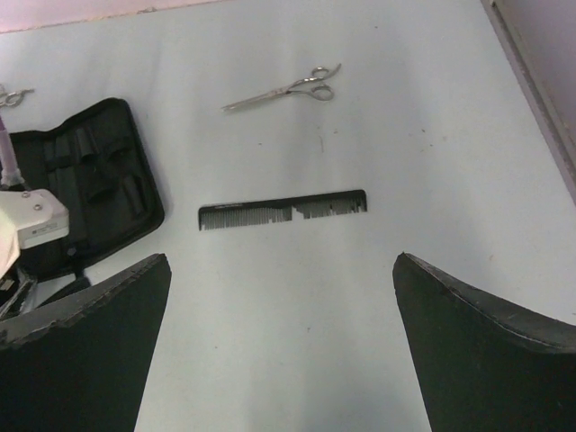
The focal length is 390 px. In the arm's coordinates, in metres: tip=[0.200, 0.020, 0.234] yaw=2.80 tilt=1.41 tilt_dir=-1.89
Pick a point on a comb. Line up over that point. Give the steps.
Comb: pixel (219, 216)
Where the gripper would land: (318, 363)
Offset right in the image ≈ -0.101 m
Offset up in the image ≈ 0.154 m
Image right, in the arm's axes = (cos(yaw), sin(yaw)) = (cos(2.80), sin(2.80)) = (-0.942, 0.335)
Image up, in the arm's axes = (-sin(yaw), cos(yaw)) = (-0.335, -0.942)
Move = offset right × image right + offset up × image up = -0.101 × (-0.942, 0.335) + 0.154 × (-0.335, -0.942) = (0.044, -0.179) m
Target = tip + move = (0.200, 0.020) + (0.044, -0.179) = (0.244, -0.159) m
Length of the move = √(0.044² + (-0.179)²) = 0.184 m
Lined up before the move (within 0.02 m)? 0.184 ≥ 0.02, so no
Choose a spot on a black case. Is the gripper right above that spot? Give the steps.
Black case: pixel (84, 162)
Where the gripper would land: (318, 363)
Offset right in the image ≈ -0.278 m
Offset up in the image ≈ 0.239 m
Image right, in the arm's axes = (cos(yaw), sin(yaw)) = (cos(2.80), sin(2.80)) = (-0.942, 0.335)
Image up, in the arm's axes = (-sin(yaw), cos(yaw)) = (-0.335, -0.942)
Move = offset right × image right + offset up × image up = -0.278 × (-0.942, 0.335) + 0.239 × (-0.335, -0.942) = (0.182, -0.318) m
Target = tip + move = (0.200, 0.020) + (0.182, -0.318) = (0.382, -0.298) m
Length of the move = √(0.182² + (-0.318)²) = 0.366 m
Lined up (within 0.02 m)? 0.366 ≥ 0.02, so no
